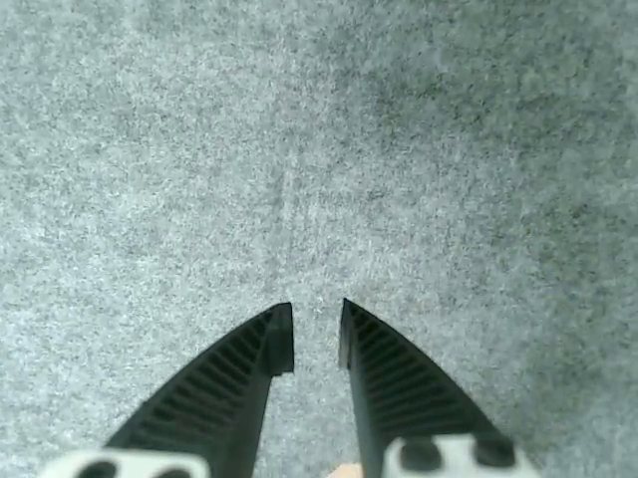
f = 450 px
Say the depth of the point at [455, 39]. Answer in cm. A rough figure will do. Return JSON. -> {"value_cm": 18}
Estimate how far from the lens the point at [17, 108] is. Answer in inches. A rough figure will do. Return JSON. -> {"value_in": 7}
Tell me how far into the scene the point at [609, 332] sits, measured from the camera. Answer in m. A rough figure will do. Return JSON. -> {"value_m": 0.22}
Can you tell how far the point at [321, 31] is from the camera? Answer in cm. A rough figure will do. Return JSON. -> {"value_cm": 18}
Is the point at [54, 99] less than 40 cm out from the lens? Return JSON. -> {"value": true}
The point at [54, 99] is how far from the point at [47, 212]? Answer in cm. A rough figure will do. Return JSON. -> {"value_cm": 5}
